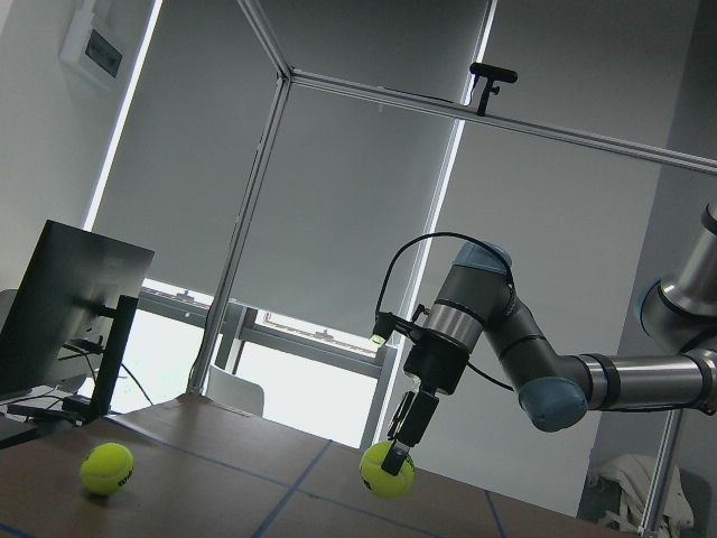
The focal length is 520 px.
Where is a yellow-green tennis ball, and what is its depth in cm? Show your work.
Pixel: (108, 465)
Endpoints: (90, 451), (123, 485)
Span in pixels = sqrt((123 - 90)**2 + (485 - 451)**2) = 47 px
True span ~ 6.5 cm
Depth = focal length * true span / span in pixels = 520 * 6.5 / 47 = 71.9 cm
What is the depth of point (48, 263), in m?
0.907
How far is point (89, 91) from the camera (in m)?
2.433
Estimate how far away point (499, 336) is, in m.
0.721
